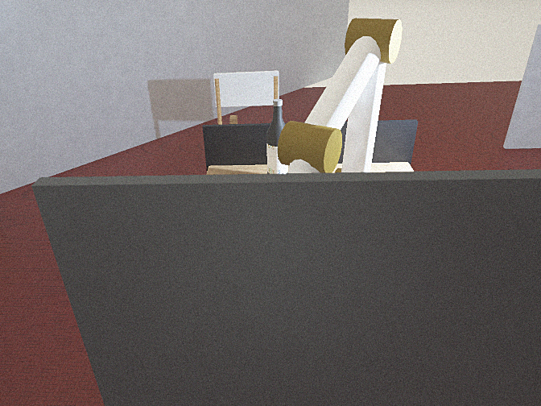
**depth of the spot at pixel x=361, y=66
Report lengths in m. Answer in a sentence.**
The depth of the spot at pixel x=361, y=66 is 1.05 metres.

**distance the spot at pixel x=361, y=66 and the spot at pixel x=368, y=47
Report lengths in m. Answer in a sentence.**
In the real scene, the spot at pixel x=361, y=66 and the spot at pixel x=368, y=47 are separated by 0.06 metres, point to point.

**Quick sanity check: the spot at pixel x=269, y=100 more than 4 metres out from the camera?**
No.

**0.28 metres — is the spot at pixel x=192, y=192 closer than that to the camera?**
No.

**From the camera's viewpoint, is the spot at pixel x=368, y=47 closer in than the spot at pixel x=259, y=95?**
Yes.

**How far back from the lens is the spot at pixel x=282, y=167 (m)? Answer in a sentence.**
The camera sees the spot at pixel x=282, y=167 at a depth of 1.53 metres.

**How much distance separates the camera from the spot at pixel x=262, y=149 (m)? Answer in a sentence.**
From the viewpoint of this photo, the spot at pixel x=262, y=149 is 1.68 metres away.

